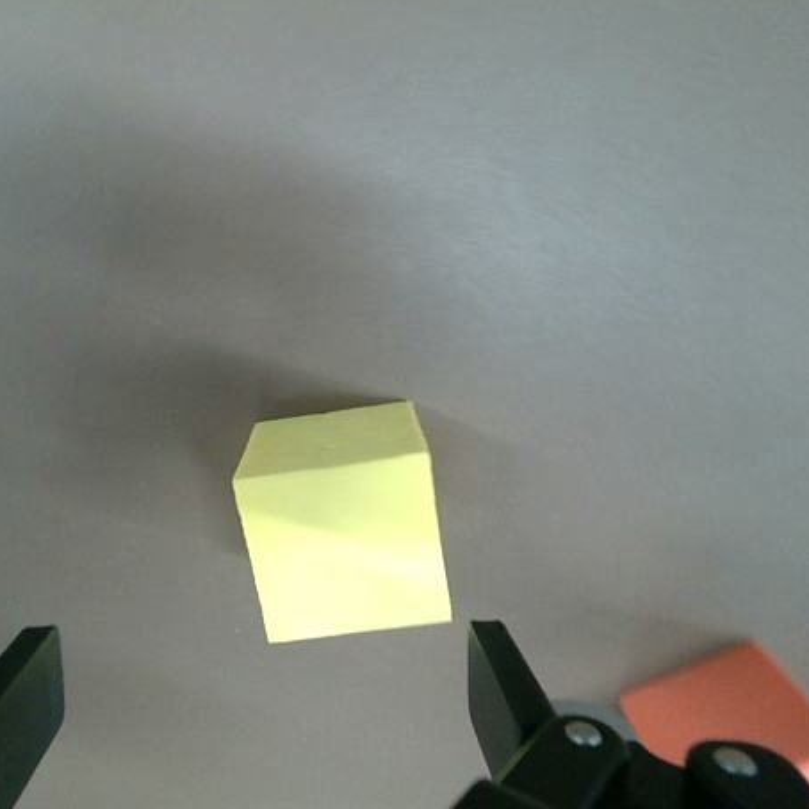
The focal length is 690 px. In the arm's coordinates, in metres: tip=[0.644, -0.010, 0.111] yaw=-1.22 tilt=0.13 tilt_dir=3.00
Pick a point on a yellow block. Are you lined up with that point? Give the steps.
Yellow block: pixel (344, 522)
Where the gripper would land: (286, 531)
Gap right in the image ~ 0.018 m
Gap up in the image ~ 0.004 m
Image right, in the arm's axes = (cos(yaw), sin(yaw)) = (cos(-1.22), sin(-1.22)) = (0.344, -0.939)
Image up, in the arm's axes = (-sin(yaw), cos(yaw)) = (0.939, 0.344)
Move = gap right * image right + gap up * image up = 0.018 * (0.344, -0.939) + 0.004 * (0.939, 0.344) = (0.010, -0.016) m
New position = tip + move = (0.644, -0.010) + (0.010, -0.016) = (0.654, -0.026) m
Length of the move = sqrt(0.010**2 + (-0.016)**2) = 0.019 m
Lined up (within 0.02 m)? 0.019 < 0.02, so yes
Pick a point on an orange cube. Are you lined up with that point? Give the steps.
Orange cube: pixel (727, 711)
Where the gripper would land: (286, 531)
Gap right in the image ~ 0.165 m
Gap up in the image ~ -0.087 m
Image right, in the arm's axes = (cos(yaw), sin(yaw)) = (cos(-1.22), sin(-1.22)) = (0.344, -0.939)
Image up, in the arm's axes = (-sin(yaw), cos(yaw)) = (0.939, 0.344)
Move = gap right * image right + gap up * image up = 0.165 * (0.344, -0.939) + (-0.087) * (0.939, 0.344) = (-0.025, -0.185) m
New position = tip + move = (0.644, -0.010) + (-0.025, -0.185) = (0.619, -0.195) m
Length of the move = sqrt((-0.025)**2 + (-0.185)**2) = 0.187 m
Lined up (within 0.02 m)? 0.187 >= 0.02, so no
